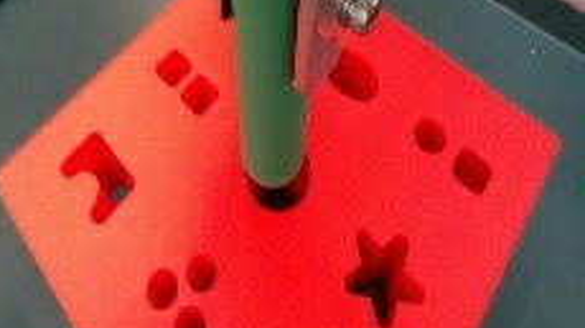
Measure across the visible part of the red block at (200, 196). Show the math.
Real size: about 24.4 cm
Opposite edges: (44, 126), (479, 323)
Apparent size = sqrt((479 - 44)^2 + (323 - 126)^2) = 478 px
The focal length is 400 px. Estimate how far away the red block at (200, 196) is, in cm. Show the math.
Distance = focal length * real size / apparent size = 400 * 24.4 / 478 = 20.4 cm
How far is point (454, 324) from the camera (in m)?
0.178
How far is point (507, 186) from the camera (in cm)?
20.6
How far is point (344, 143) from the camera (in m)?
0.222
